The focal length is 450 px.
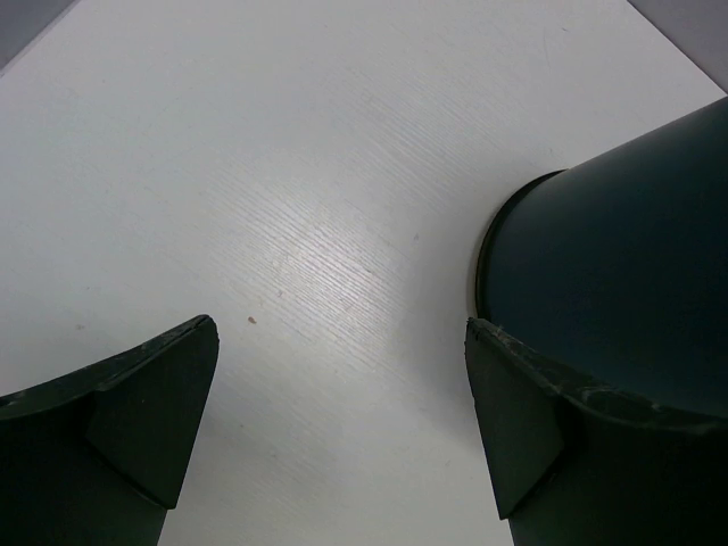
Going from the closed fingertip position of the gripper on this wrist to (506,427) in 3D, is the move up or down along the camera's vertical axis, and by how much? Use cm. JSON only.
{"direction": "down", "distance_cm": 2.0}

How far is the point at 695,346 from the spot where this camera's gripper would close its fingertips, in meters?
0.163

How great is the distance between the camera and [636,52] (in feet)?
1.498

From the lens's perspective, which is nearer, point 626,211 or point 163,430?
point 163,430

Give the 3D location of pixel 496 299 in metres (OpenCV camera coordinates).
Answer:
(0.110, 0.017, 0.347)

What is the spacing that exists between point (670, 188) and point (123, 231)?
0.345 m

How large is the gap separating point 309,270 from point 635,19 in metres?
0.433

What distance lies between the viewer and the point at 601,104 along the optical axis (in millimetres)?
439

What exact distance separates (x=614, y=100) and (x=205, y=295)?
433mm

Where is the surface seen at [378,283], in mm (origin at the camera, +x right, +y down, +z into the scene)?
(19, 5, 369)

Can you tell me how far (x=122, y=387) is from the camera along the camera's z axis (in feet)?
0.296

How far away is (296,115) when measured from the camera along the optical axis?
36.8 cm

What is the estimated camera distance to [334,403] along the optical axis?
0.351 meters

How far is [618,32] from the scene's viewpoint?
0.454m

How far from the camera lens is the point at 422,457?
0.363 metres

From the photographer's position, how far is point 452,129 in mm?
398

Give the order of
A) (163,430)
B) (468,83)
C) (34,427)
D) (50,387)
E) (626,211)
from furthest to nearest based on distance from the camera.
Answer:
(468,83)
(626,211)
(163,430)
(50,387)
(34,427)

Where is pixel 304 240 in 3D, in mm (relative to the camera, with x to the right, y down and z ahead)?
(-41, -30, 359)

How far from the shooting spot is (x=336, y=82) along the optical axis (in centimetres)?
37.8

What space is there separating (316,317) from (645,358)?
22.1 cm

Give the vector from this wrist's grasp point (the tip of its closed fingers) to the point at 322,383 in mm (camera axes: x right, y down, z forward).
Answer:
(-20, 67, 201)

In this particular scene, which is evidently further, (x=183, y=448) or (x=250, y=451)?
(x=250, y=451)

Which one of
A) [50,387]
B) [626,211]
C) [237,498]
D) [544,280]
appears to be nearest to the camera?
[50,387]

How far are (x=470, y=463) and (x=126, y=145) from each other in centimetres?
37.3

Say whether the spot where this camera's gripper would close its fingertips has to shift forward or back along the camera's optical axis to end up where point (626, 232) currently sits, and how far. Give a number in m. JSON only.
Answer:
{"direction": "forward", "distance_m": 0.083}

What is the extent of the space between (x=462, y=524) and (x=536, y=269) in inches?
8.73

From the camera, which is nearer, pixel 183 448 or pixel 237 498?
pixel 183 448
